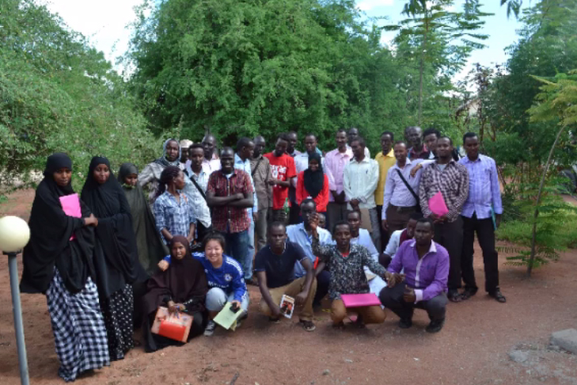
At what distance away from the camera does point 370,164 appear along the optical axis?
288 inches

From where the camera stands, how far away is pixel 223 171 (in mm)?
6484

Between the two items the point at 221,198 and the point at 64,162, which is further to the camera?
the point at 221,198

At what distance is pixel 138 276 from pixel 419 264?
278 cm

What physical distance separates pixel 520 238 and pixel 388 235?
3.46 m

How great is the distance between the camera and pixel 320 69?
36.9 ft

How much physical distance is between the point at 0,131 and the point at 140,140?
3.80 metres

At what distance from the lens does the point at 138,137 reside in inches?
357

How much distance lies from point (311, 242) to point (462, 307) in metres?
1.84

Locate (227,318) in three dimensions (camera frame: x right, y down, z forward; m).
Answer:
(-0.60, 1.24, 5.39)

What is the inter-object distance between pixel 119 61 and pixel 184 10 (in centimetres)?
187

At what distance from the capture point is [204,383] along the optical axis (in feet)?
14.7

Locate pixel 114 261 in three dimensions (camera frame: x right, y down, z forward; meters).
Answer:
(-1.60, 0.64, 5.01)

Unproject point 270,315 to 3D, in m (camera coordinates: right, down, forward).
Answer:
(-0.19, 1.29, 5.77)

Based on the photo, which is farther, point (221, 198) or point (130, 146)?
point (130, 146)

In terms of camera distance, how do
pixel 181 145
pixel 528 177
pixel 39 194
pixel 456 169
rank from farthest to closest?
1. pixel 528 177
2. pixel 181 145
3. pixel 456 169
4. pixel 39 194

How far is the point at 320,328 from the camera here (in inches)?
223

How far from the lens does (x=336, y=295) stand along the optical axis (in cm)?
573

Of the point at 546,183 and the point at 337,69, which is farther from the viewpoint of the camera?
the point at 337,69

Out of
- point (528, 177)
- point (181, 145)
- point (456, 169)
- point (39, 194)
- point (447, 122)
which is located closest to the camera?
point (39, 194)

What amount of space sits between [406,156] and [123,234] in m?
3.53

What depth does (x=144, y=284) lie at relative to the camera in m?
5.61

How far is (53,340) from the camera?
559 cm
